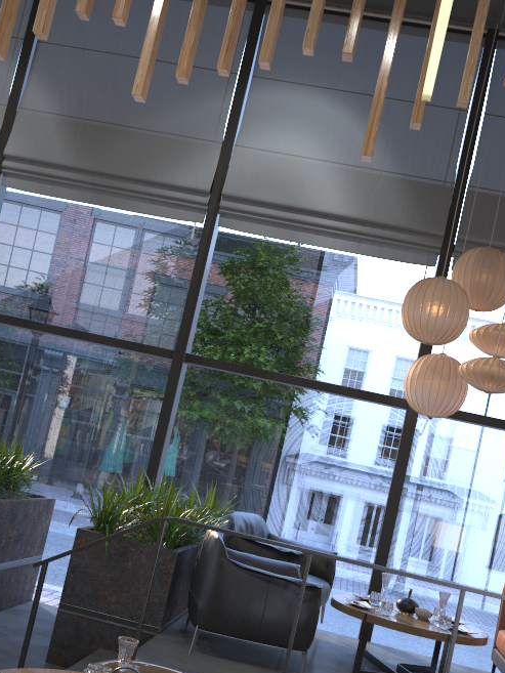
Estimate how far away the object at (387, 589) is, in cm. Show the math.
Opposite edges: (394, 574), (381, 607)
Actual size ~ 25.2 cm
Size in the image = sqrt((394 - 381)**2 + (607 - 574)**2) = 35 px
Focal length ~ 910 px
Depth = focal length * actual size / size in the image = 910 * 25.2 / 35 = 655.2 cm
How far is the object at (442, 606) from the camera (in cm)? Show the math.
Opposite edges: (445, 591), (437, 625)
Actual size ~ 23.5 cm
Size in the image = sqrt((445 - 437)**2 + (625 - 591)**2) = 35 px
Depth = focal length * actual size / size in the image = 910 * 23.5 / 35 = 611.0 cm
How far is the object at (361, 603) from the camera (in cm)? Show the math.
Opposite edges: (344, 601), (378, 606)
Actual size ~ 23.5 cm
Size in the image = sqrt((378 - 344)**2 + (606 - 601)**2) = 34 px
Depth = focal length * actual size / size in the image = 910 * 23.5 / 34 = 629.0 cm
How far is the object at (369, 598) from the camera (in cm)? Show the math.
Opposite edges: (351, 594), (381, 599)
Actual size ~ 22.1 cm
Size in the image = sqrt((381 - 351)**2 + (599 - 594)**2) = 30 px
Depth = focal length * actual size / size in the image = 910 * 22.1 / 30 = 670.4 cm
